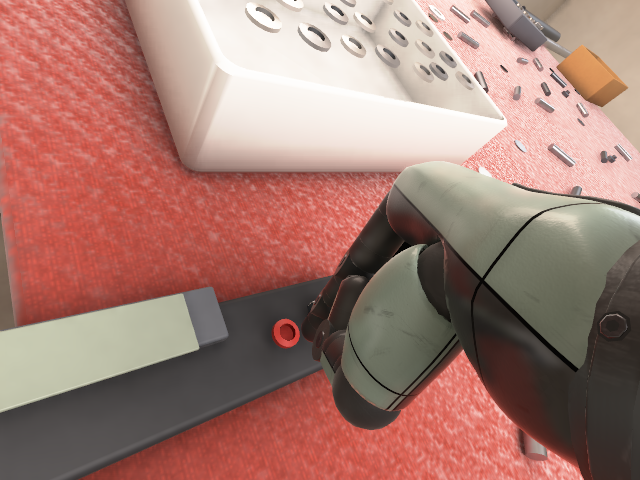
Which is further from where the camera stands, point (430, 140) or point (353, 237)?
point (430, 140)

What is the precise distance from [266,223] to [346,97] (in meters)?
0.11

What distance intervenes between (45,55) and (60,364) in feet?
0.74

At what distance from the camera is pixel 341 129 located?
0.28 metres

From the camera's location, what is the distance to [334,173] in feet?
1.14

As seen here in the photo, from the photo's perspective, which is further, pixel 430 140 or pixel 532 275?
pixel 430 140

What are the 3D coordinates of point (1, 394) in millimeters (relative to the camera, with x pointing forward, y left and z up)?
(129, 115, -56)

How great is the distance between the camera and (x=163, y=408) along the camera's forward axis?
0.530 feet

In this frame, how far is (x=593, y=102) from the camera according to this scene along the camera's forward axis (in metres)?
1.51

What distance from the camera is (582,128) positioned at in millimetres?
1117

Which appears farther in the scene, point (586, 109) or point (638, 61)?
point (638, 61)

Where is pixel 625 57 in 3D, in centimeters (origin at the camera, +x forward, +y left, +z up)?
(239.4, -204.4, 122.1)

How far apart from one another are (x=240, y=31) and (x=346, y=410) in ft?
1.30

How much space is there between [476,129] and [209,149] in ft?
0.95

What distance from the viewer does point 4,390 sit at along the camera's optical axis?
0.428 feet

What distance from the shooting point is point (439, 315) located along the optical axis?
8.5 centimetres

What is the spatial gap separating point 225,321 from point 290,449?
7.9 cm

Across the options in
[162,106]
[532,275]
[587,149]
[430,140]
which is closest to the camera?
[532,275]

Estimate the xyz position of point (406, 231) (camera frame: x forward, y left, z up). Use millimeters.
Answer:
(115, -28, 3)

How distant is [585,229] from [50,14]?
14.43 inches

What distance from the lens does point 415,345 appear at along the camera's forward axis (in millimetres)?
88

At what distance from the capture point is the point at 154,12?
10.22 inches

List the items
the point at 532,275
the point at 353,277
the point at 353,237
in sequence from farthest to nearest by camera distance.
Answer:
the point at 353,237 > the point at 353,277 > the point at 532,275
